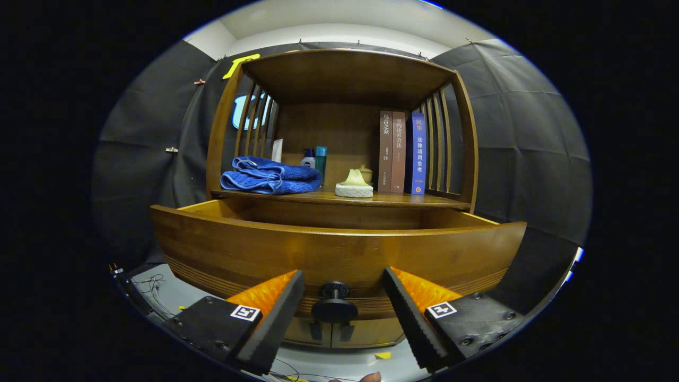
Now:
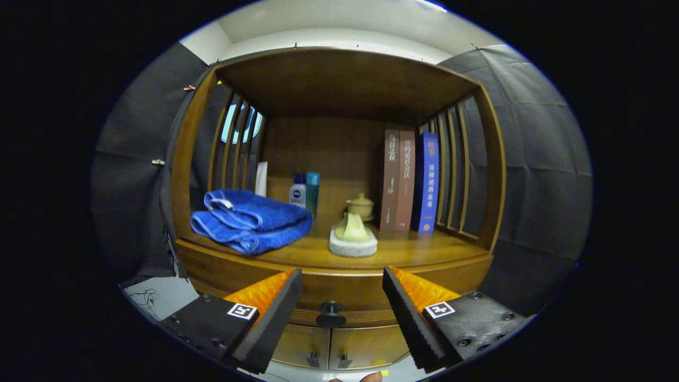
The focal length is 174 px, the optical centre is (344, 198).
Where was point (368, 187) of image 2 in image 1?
[368, 159]
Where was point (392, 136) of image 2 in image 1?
[386, 115]
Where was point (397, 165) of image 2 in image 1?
[390, 138]
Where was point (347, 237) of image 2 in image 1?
[349, 182]
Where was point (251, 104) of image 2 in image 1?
[268, 93]
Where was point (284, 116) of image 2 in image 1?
[295, 103]
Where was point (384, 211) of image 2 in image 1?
[381, 174]
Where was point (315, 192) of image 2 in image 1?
[323, 163]
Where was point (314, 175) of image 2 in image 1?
[322, 148]
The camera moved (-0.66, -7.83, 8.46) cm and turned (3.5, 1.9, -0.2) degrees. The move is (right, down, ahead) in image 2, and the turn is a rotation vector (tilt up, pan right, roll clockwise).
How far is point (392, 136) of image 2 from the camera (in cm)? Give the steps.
Same point in image 1: (386, 115)
Lens distortion: too large to triangulate
Depth ≈ 37.6 cm
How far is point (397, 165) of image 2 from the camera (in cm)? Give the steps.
Same point in image 1: (390, 138)
Lens distortion: too large to triangulate
Depth ≈ 37.8 cm
